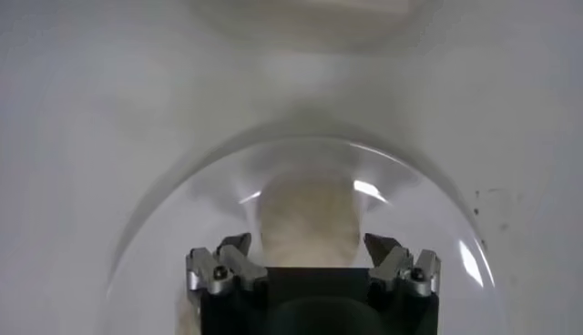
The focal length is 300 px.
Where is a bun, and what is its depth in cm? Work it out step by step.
Position in the image: (305, 214)
Edge pixels: (258, 219), (359, 219)
Apparent size = 359 - 258 = 101 px
True size ≈ 8.3 cm
Depth = focal length × true size / apparent size = 300 × 8.3 / 101 = 24.7 cm
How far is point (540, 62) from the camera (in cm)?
28.3
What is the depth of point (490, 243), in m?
0.266
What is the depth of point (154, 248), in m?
0.220
